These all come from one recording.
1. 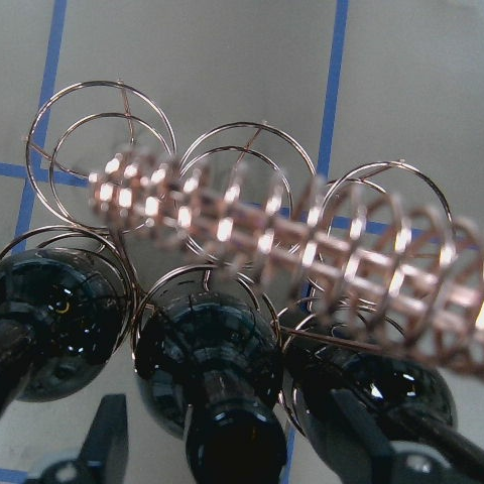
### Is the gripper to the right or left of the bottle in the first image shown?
right

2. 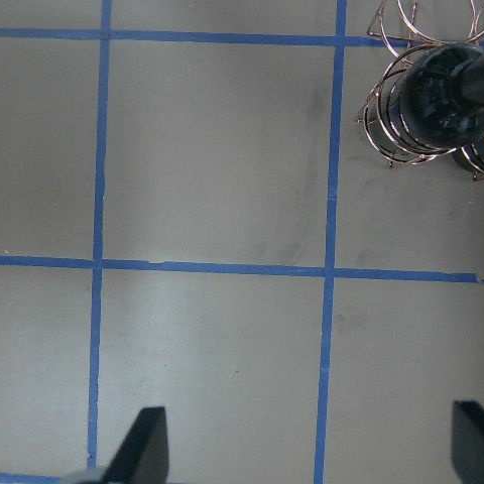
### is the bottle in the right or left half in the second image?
right

